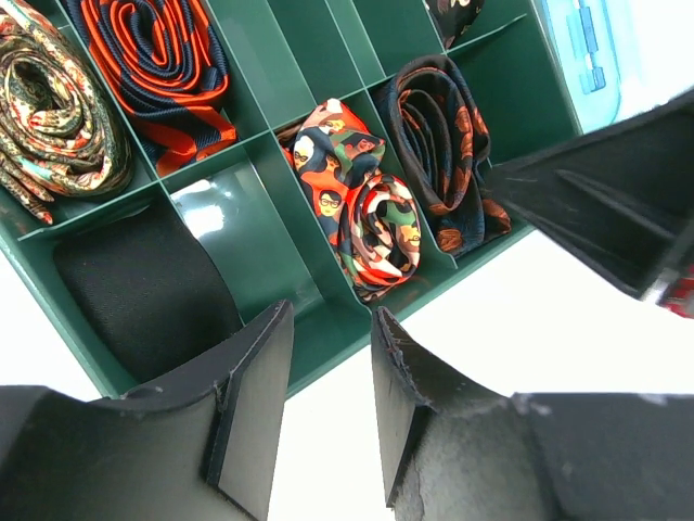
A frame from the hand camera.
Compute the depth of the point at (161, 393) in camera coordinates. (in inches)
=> approximately 2.8 in
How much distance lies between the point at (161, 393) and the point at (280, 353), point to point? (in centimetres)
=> approximately 5.4 cm
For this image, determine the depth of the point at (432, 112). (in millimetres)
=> approximately 253 mm
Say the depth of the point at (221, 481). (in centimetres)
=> approximately 7.0 cm
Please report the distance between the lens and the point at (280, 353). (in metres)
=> approximately 0.125 m
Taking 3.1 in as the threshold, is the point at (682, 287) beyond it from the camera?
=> yes
